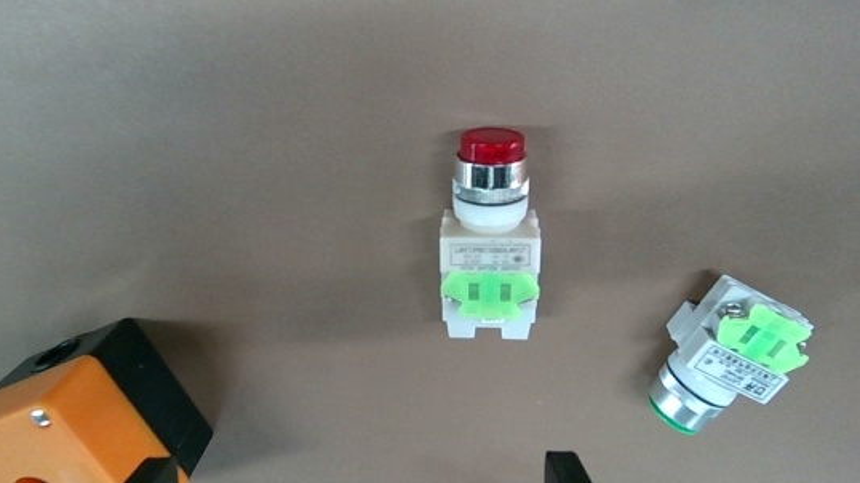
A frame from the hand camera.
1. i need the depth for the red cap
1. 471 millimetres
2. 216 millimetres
2.
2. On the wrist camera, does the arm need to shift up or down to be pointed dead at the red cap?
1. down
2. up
2.
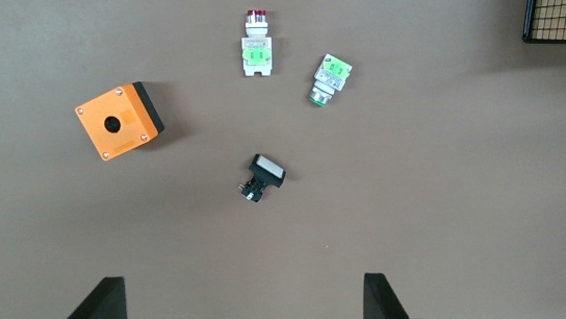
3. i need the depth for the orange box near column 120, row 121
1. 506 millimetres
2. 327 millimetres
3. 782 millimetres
1.
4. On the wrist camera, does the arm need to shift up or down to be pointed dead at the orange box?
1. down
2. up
2.
